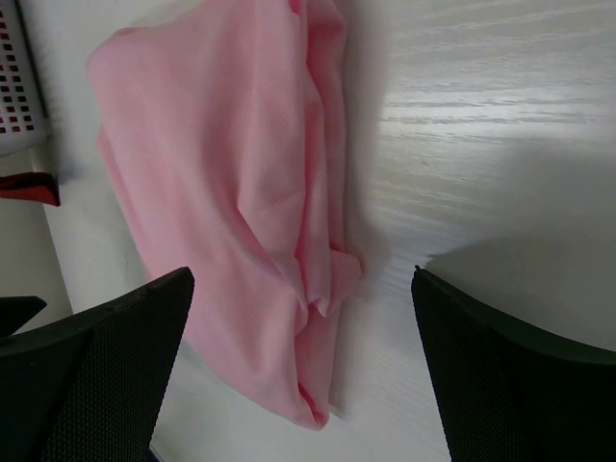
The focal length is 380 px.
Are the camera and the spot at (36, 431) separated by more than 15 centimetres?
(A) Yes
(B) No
B
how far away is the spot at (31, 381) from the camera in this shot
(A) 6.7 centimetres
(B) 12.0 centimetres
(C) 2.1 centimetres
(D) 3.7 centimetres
A
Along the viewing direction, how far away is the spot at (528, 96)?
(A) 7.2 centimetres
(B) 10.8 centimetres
B
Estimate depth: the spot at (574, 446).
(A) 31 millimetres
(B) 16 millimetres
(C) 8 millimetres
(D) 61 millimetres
D
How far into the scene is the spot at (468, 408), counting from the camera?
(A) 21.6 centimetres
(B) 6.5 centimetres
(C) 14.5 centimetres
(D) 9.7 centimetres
D
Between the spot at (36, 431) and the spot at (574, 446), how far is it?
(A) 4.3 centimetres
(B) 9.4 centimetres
B
